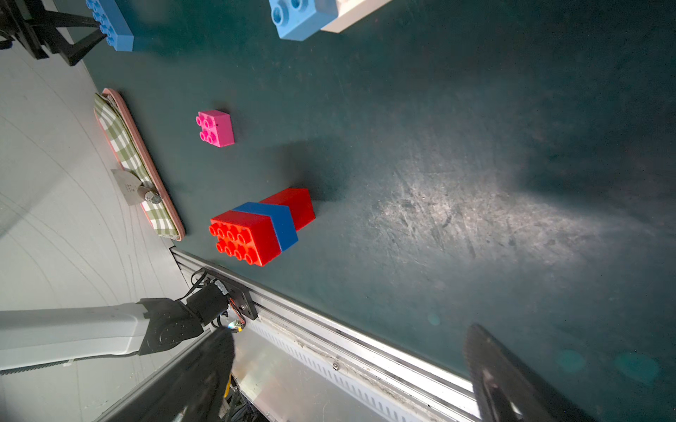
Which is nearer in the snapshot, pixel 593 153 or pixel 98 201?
pixel 593 153

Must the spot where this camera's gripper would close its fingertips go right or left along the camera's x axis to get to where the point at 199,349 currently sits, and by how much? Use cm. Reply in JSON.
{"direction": "left", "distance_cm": 4.9}

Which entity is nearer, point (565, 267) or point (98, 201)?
point (565, 267)

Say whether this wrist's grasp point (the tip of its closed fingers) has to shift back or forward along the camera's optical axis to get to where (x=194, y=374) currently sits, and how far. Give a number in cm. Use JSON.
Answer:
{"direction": "back", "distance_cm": 2.0}

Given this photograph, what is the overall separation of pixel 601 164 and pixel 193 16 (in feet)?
1.152

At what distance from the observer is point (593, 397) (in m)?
0.149

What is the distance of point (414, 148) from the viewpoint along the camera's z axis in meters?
0.160

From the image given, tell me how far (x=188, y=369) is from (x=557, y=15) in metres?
0.190

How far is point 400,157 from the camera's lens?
0.167 meters

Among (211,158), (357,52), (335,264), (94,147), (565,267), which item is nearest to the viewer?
(565,267)

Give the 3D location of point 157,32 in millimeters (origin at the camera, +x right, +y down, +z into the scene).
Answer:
(-234, -208, 302)

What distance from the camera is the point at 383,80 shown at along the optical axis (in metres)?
0.156

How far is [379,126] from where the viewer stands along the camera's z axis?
6.64 inches

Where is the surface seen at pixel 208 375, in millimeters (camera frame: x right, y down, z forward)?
(-46, 54, 82)

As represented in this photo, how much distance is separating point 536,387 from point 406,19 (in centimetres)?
16.4

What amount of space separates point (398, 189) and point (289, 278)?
0.213m

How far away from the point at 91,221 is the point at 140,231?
0.313 feet

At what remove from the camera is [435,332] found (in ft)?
0.675

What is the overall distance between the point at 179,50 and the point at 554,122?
1.228ft

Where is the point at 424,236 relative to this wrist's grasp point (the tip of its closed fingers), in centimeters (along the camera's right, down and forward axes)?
(6.2, -3.1, 8.4)

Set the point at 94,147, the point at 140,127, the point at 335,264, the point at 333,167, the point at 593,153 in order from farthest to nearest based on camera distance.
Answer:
the point at 94,147
the point at 140,127
the point at 335,264
the point at 333,167
the point at 593,153

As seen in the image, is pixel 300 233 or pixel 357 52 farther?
pixel 300 233

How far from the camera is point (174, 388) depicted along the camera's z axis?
0.067 m

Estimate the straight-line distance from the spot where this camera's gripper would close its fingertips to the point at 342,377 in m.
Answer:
0.294

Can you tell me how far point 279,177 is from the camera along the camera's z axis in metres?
0.257

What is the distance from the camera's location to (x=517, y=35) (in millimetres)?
112

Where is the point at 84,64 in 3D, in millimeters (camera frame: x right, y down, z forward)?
(-573, -297, 528)
